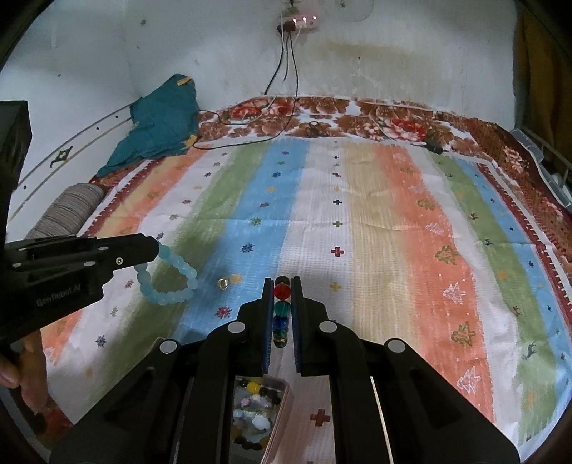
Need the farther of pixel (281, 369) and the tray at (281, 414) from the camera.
pixel (281, 369)
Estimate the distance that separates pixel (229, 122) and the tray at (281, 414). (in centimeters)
96.9 cm
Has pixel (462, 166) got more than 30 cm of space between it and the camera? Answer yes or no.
yes
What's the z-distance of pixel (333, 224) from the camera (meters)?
0.367 m
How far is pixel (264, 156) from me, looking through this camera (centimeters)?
59.5 cm
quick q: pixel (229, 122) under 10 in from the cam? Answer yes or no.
no
